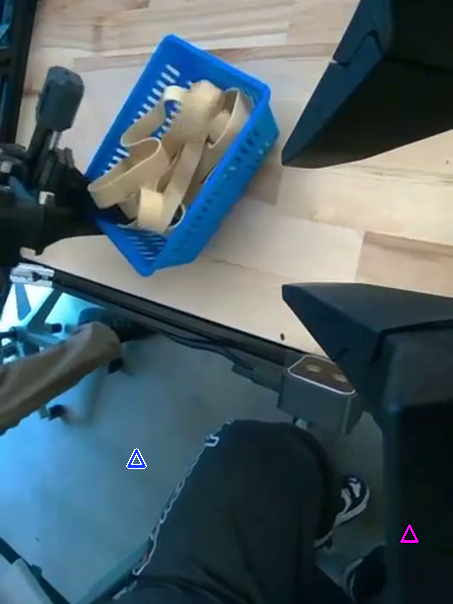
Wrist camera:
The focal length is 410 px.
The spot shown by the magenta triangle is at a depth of thirty-seven millimetres.
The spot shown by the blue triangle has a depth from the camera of one thousand four hundred fifty-one millimetres.
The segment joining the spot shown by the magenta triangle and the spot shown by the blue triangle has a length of one thousand five hundred thirty-seven millimetres.
